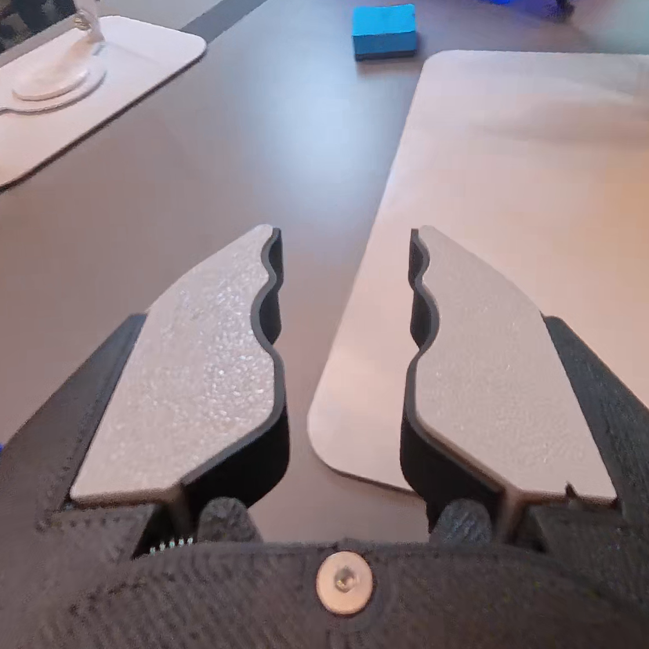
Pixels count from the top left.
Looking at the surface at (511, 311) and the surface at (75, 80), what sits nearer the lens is the surface at (511, 311).
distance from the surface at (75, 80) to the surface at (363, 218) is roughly 29 cm
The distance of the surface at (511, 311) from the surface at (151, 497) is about 7 cm.
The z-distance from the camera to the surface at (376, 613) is 5 cm.
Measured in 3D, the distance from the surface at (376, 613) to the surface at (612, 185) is 27 cm.
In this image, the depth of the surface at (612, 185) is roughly 24 cm.
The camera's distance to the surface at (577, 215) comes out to 24 cm.
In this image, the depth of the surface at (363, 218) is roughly 26 cm.
